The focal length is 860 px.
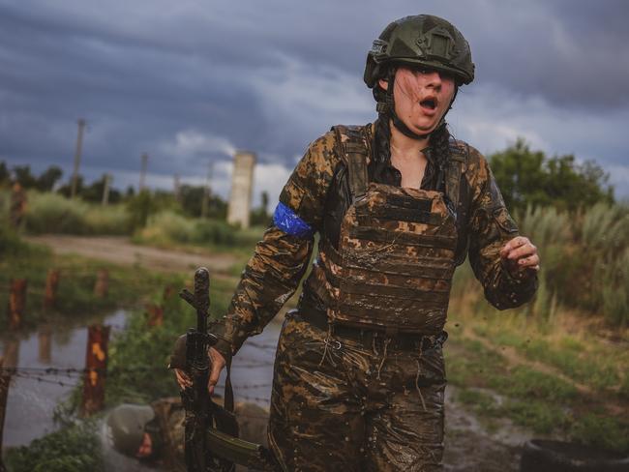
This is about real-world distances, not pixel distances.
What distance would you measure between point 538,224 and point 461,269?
4.21 feet

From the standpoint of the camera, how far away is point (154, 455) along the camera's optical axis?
5887 millimetres

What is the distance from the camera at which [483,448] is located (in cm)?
690

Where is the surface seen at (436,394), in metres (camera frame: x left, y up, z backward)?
(-0.45, -0.58, -3.13)

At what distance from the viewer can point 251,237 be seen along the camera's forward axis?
112 feet

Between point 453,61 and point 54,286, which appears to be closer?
point 453,61

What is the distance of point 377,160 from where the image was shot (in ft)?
10.6

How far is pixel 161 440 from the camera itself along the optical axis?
582 centimetres

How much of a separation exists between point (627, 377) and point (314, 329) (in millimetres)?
5996

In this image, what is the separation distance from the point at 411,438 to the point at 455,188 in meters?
0.91

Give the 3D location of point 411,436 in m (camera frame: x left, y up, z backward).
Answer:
(-0.34, -0.70, -3.00)

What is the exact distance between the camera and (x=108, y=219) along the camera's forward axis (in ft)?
110

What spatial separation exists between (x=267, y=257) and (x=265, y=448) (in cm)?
71

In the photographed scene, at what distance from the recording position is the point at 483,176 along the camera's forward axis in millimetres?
3238

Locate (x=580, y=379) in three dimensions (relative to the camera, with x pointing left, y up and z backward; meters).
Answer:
(-2.70, -1.46, -8.74)

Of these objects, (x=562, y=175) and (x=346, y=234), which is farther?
(x=562, y=175)

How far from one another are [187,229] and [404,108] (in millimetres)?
29579

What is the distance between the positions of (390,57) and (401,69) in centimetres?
6

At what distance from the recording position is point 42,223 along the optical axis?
28547 mm

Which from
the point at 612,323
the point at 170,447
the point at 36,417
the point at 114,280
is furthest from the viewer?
the point at 114,280

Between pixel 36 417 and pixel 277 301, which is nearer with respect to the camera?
pixel 277 301

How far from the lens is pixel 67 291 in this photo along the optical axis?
12.6m

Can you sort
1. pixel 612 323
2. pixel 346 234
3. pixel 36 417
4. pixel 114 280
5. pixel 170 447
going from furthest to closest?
pixel 114 280
pixel 612 323
pixel 36 417
pixel 170 447
pixel 346 234
